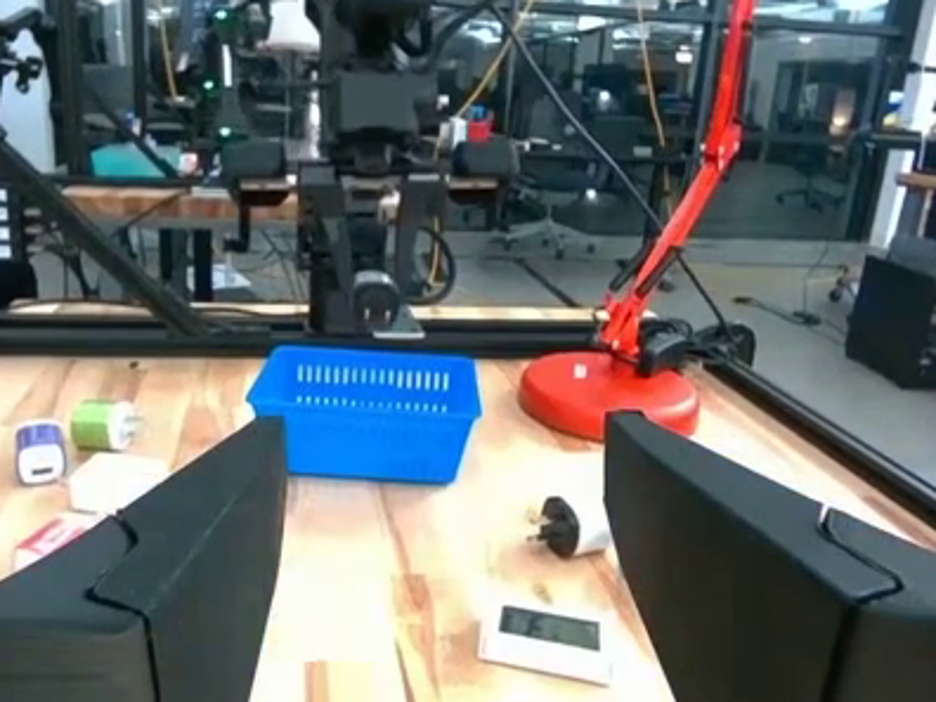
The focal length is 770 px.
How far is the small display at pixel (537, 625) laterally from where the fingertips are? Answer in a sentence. In the left-right direction, the small display at pixel (537, 625) is displaced from the claw by 6.1 cm right.
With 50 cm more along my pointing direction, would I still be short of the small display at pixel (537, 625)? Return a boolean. false
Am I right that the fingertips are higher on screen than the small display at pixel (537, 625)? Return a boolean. True.
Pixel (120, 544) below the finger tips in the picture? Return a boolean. True.
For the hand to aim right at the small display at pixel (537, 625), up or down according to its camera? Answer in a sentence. In this camera frame, the fingers aim at the small display at pixel (537, 625) once they move down.
